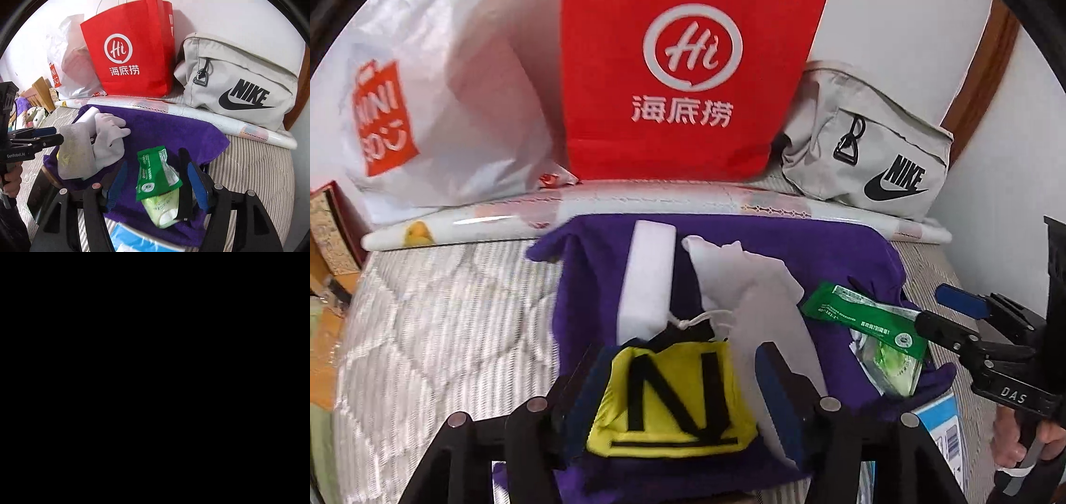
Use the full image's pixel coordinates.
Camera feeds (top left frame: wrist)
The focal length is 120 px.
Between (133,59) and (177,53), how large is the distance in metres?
0.13

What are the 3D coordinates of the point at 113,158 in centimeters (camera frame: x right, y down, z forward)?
(-8.2, 5.0, 21.3)

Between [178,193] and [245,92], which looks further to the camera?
[245,92]

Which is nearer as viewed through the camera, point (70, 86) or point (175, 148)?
point (175, 148)

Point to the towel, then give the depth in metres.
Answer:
(164, 126), 0.240 metres

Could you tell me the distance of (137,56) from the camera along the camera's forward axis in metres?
0.24

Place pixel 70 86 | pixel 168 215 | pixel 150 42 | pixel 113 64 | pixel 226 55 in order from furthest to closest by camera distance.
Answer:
pixel 70 86
pixel 113 64
pixel 150 42
pixel 226 55
pixel 168 215

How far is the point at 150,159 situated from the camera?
0.20 metres

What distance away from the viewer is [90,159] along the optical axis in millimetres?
184

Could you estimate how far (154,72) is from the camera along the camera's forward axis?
262mm

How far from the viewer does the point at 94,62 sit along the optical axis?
280 mm

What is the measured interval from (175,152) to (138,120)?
105 mm

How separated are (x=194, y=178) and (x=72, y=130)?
0.21 metres

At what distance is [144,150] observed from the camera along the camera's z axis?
22.8 cm

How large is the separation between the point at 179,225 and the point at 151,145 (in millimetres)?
156

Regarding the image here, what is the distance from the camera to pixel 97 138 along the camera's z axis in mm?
200

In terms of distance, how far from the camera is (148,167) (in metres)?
0.18

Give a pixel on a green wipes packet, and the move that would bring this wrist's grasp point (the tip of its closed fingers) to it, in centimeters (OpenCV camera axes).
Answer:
(155, 174), offset (-0.4, 2.1, 2.6)

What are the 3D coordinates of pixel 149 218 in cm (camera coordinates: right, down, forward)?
(-1.2, 13.1, 14.6)
